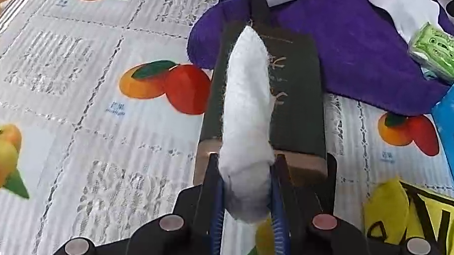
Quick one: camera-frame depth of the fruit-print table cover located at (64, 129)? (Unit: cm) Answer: 21.8 cm
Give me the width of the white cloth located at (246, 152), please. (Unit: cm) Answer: 1.9 cm
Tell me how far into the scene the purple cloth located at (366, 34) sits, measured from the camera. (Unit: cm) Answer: 37.0 cm
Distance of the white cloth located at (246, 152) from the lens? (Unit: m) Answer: 0.110 m
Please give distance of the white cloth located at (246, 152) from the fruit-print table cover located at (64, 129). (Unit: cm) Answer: 18.3 cm
